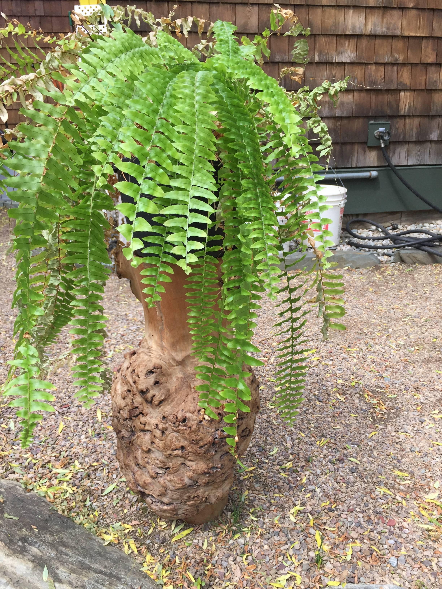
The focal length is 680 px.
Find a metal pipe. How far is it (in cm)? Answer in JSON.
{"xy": [341, 175], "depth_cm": 386.4}
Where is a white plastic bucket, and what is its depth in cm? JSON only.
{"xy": [335, 209], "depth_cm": 367.3}
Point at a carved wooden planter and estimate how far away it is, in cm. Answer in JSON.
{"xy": [172, 416], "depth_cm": 201.3}
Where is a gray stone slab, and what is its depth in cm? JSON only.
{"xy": [338, 258], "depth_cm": 374.7}
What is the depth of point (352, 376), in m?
2.707
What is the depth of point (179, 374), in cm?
204.1
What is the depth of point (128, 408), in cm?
205.7
